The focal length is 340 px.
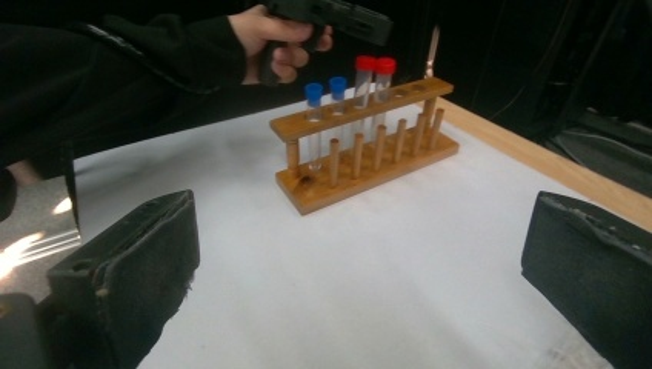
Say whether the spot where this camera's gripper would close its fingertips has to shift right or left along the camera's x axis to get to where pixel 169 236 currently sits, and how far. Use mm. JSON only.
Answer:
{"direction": "left", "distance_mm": 43}

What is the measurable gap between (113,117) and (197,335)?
0.701 ft

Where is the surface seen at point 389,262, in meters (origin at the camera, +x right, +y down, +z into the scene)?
(0.060, 0.073, 0.313)

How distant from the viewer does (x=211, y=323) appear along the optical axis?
0.265m

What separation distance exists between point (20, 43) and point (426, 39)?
4.754 feet

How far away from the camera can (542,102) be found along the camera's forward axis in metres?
1.473

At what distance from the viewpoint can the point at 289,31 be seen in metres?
0.338

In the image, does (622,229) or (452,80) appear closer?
(622,229)

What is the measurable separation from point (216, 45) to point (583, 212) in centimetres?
34.3

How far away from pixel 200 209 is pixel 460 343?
0.282 metres

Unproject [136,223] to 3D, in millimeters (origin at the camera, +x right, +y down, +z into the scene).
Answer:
(-39, 8, 69)

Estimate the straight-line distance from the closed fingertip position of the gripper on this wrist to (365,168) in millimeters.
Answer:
292

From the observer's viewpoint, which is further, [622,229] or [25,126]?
[25,126]

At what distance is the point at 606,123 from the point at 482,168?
6.250 ft

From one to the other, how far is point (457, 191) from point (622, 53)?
1.874 metres

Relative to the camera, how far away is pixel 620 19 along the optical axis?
1.157 m

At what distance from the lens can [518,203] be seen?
37.6 centimetres

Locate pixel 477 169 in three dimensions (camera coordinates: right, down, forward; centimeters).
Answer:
(19.4, -1.8, 42.7)

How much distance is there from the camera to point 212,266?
0.309 metres

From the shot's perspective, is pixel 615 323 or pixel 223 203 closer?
pixel 615 323

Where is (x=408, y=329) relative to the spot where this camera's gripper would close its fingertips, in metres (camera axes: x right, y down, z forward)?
(0.056, 0.108, 0.148)

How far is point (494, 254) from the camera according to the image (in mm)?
319

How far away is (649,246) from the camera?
61 millimetres

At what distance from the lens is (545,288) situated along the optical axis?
81 millimetres

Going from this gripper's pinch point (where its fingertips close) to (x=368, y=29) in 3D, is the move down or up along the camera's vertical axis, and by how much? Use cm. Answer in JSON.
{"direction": "up", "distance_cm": 15.9}

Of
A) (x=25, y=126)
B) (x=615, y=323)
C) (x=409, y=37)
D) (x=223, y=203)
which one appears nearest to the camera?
(x=615, y=323)

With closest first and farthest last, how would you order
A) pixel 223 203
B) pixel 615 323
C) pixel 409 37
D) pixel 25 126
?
pixel 615 323 < pixel 25 126 < pixel 223 203 < pixel 409 37
